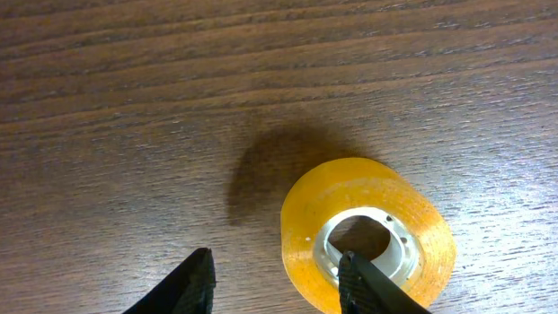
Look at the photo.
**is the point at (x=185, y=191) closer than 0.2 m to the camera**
Yes

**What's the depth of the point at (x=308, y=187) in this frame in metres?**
0.094

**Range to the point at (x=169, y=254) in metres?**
0.112

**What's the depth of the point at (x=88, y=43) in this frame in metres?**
0.090

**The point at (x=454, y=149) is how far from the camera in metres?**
0.101

